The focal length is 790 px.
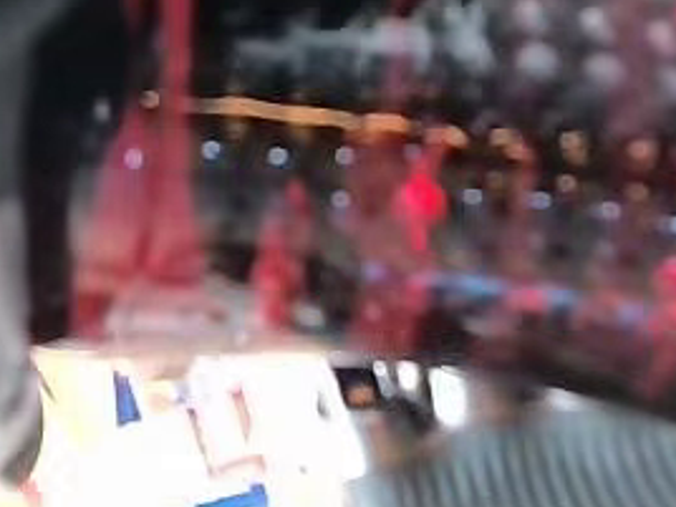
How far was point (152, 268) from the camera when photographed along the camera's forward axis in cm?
8.8

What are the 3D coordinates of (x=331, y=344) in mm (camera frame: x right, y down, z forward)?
(-1, 11, 97)

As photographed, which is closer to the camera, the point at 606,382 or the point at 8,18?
the point at 8,18

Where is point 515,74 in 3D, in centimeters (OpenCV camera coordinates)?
(1.9, -1.9, 8.8)

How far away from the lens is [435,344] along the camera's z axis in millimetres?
98

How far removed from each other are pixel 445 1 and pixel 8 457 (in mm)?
74

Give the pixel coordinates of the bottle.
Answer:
(568, 182)

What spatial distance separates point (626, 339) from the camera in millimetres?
98

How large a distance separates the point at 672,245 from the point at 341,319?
3.6 cm

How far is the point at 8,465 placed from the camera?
9.7 centimetres

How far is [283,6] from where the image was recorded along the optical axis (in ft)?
0.274

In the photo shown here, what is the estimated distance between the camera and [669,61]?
9.2 centimetres

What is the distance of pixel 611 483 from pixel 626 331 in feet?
0.294

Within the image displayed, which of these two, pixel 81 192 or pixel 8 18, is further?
pixel 81 192

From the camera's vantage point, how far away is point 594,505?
0.580 feet

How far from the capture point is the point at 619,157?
9.0 cm

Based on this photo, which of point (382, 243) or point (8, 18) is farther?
point (382, 243)
